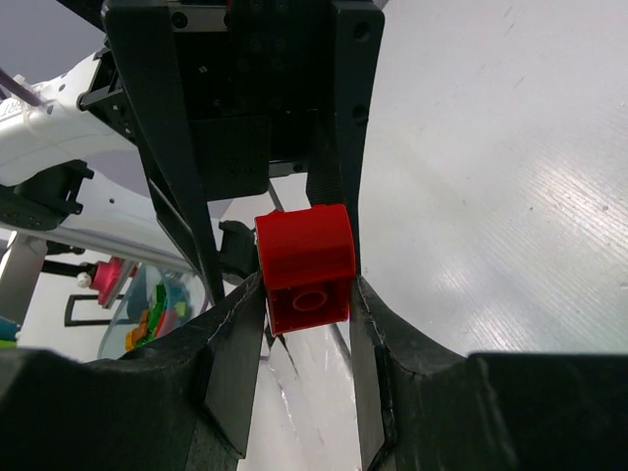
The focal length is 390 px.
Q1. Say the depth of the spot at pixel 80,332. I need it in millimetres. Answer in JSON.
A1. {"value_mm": 1954}

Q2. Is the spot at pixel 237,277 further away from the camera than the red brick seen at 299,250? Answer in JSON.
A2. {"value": true}

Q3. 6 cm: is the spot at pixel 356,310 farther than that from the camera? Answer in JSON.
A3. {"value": true}

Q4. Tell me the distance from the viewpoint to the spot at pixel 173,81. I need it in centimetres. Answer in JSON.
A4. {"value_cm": 13.3}

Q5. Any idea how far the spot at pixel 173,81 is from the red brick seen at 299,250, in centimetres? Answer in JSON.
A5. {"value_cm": 7.4}

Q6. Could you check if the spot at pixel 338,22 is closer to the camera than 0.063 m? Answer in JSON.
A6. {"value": false}

